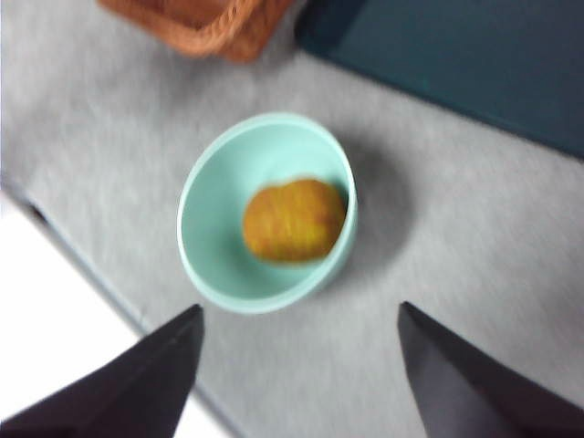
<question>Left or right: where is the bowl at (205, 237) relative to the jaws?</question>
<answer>left</answer>
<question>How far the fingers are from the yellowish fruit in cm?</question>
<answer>12.4</answer>
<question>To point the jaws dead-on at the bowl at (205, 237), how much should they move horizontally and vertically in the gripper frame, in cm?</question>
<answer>left by 6.5; down by 4.2</answer>
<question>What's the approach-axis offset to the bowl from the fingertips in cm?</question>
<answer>15.3</answer>
